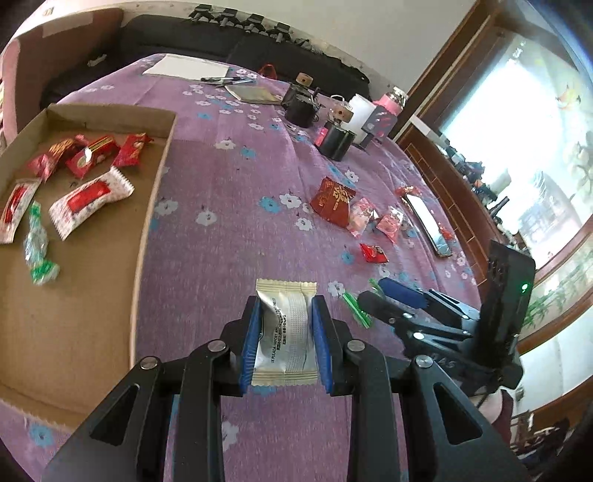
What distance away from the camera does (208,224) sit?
0.20 metres

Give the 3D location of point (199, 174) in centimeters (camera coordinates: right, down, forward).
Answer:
(-9.2, -7.4, 22.6)

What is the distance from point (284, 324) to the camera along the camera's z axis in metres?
0.11

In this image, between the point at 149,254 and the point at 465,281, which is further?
the point at 465,281

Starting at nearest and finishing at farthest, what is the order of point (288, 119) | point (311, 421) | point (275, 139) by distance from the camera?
point (311, 421)
point (275, 139)
point (288, 119)

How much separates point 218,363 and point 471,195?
120.8 cm

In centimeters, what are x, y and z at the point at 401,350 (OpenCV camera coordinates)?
(12.7, 11.7, 20.9)

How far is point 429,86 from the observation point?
112.9cm

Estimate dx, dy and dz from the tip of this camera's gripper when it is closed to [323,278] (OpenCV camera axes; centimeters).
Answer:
(3.7, -0.1, 8.9)

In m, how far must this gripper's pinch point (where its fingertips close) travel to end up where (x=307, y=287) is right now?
0.02

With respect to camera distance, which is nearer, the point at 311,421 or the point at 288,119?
the point at 311,421

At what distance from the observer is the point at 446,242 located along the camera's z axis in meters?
0.42

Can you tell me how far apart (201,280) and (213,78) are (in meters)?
0.45

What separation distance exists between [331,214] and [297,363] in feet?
0.66

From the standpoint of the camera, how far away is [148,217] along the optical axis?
0.433 ft

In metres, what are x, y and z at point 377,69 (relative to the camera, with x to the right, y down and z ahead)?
(0.714, -1.360, 1.293)

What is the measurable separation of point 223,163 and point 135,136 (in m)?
0.11

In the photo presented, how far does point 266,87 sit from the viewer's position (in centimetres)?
48.0

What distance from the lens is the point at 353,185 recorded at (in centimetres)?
35.5

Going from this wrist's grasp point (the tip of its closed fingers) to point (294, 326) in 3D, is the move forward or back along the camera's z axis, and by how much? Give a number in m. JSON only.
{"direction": "back", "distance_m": 0.020}

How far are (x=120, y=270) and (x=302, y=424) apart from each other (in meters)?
0.17

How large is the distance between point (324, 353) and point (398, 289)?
17.9 centimetres

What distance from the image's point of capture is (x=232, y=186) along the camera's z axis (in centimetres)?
23.6

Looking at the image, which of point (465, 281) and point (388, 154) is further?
point (388, 154)

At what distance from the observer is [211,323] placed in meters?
0.15

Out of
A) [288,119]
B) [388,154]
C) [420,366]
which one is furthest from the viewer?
[388,154]

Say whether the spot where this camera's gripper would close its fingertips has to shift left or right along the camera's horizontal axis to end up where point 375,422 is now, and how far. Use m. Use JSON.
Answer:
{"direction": "right", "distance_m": 0.024}
